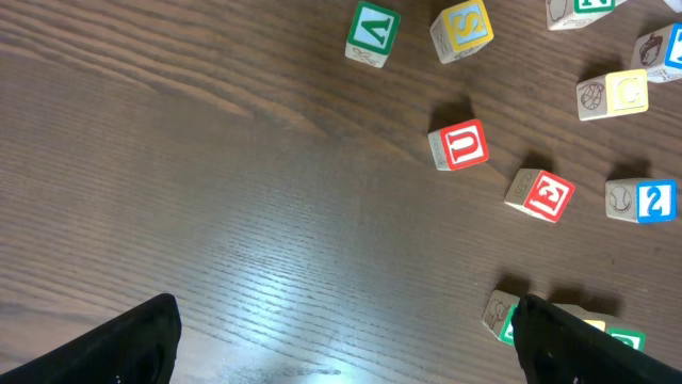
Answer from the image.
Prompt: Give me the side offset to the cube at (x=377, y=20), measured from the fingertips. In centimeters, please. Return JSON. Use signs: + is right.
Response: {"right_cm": 2.3}

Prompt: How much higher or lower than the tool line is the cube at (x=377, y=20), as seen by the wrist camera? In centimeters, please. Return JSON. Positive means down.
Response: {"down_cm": -7.4}

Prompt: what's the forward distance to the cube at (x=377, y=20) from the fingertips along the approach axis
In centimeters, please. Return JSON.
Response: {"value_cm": 18.9}

